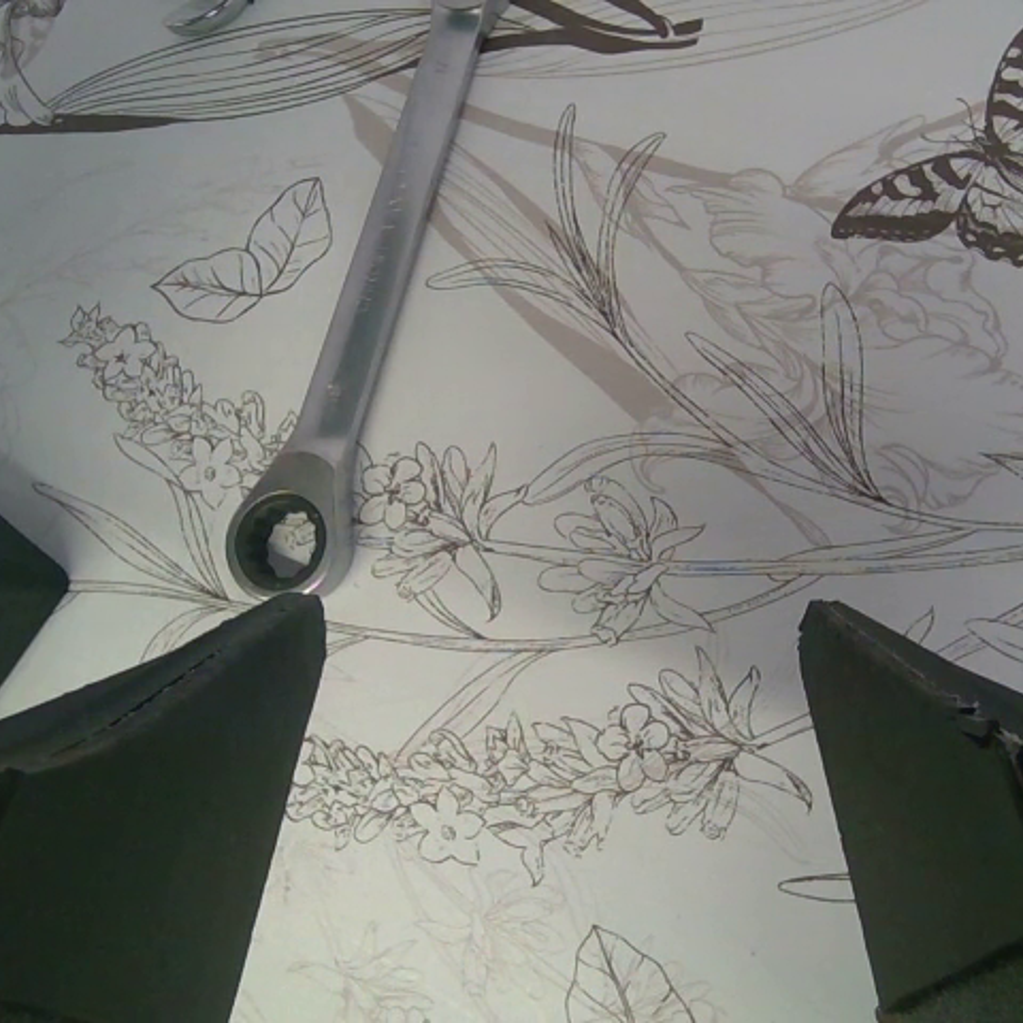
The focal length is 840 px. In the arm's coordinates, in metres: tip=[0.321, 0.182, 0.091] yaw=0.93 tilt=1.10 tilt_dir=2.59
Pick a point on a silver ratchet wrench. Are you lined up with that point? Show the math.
Silver ratchet wrench: at (303, 491)
Where the gripper would land, going straight down: (606, 646)
Offset right in the image ≈ -0.086 m
Offset up in the image ≈ 0.045 m
Image right, in the arm's axes = (cos(yaw), sin(yaw)) = (cos(0.93), sin(0.93)) = (0.598, 0.802)
Image up, in the arm's axes = (-sin(yaw), cos(yaw)) = (-0.802, 0.598)
Move = offset right × image right + offset up × image up = -0.086 × (0.598, 0.802) + 0.045 × (-0.802, 0.598) = (-0.088, -0.042) m
Target = tip + move = (0.321, 0.182) + (-0.088, -0.042) = (0.233, 0.140) m
Length of the move = √((-0.088)² + (-0.042)²) = 0.098 m
Lined up (within 0.02 m)? 0.098 ≥ 0.02, so no
